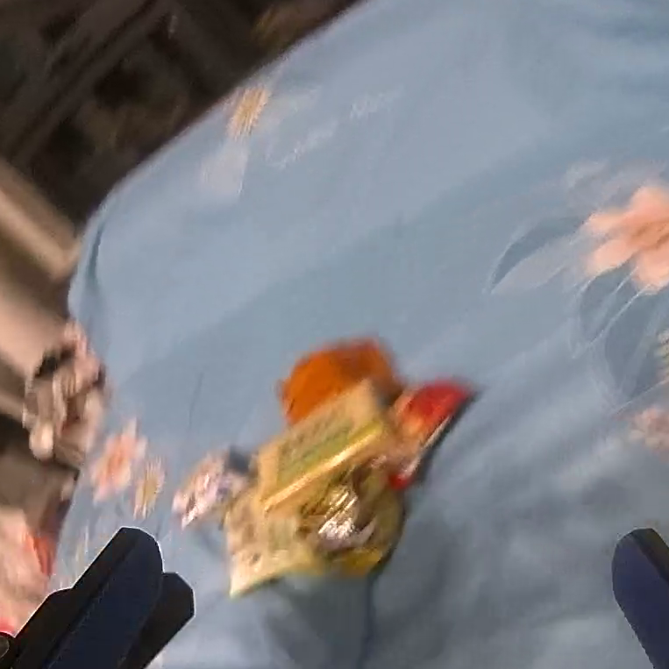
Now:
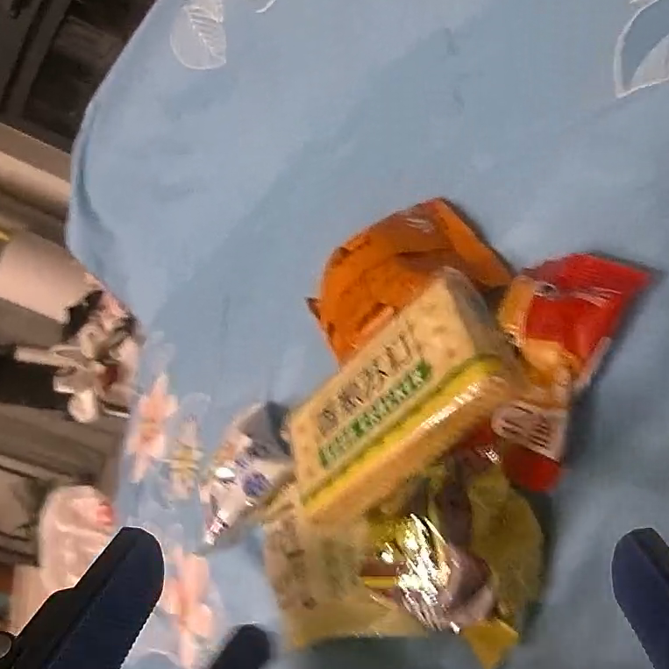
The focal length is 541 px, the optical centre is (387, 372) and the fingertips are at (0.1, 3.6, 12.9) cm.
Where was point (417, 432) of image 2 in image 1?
[337, 461]
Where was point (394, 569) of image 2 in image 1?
[318, 523]
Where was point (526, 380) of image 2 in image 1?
[400, 439]
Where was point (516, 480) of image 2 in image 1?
[388, 486]
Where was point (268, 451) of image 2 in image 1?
[232, 475]
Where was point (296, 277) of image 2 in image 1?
[261, 368]
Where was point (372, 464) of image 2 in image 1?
[309, 477]
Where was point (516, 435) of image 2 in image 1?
[391, 463]
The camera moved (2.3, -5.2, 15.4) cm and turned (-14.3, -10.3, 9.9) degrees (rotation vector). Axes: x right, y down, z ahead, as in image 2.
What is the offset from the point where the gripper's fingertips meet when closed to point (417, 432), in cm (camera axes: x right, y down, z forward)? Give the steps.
In image 1: (337, 461)
Lens distortion: small
Without the rotation = (337, 461) rotated by (14.3, 10.3, -9.9) degrees = (439, 324)
Parallax in y = 324 - 432 = -108 px
Pixels from centre = 324 - 372 = -48 px
Depth = (focal length × move down - pixels from centre × move ahead) / parallax = (541 × (-5.2) - (-48) × 15.4) / (-108) = (-2813.2 - (-739.2)) / (-108) = -2074 / (-108) = 19.2 cm
Right of the camera = (x - centre x) × depth / focal length = (417 - 387) × 19.2 / 541 = 1.1 cm
Down from the camera = (y - centre y) × depth / focal length = (432 - 372) × 19.2 / 541 = 2.1 cm
From the fingertips = (right, down, depth) - fingertips = (1.1, 2.1, 19.2) - (0.1, 3.6, 12.9) = (1.0, -1.5, 6.3) cm
Between the fingers? no
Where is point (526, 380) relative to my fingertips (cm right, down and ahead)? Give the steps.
In image 1: (400, 439)
Lens distortion: small
Without the rotation = (400, 439) rotated by (14.3, 10.3, -9.9) degrees = (499, 292)
Parallax in y = 292 - 380 = -88 px
Pixels from centre = 292 - 372 = -80 px
Depth = (focal length × move down - pixels from centre × move ahead) / parallax = (541 × (-5.2) - (-80) × 15.4) / (-88) = (-2813.2 - (-1232)) / (-88) = -1581.2 / (-88) = 18.0 cm
Right of the camera = (x - centre x) × depth / focal length = (526 - 387) × 18.0 / 541 = 4.6 cm
Down from the camera = (y - centre y) × depth / focal length = (380 - 372) × 18.0 / 541 = 0.3 cm
From the fingertips = (right, down, depth) - fingertips = (4.6, 0.3, 18.0) - (0.1, 3.6, 12.9) = (4.5, -3.3, 5.1) cm
Between the fingers? no
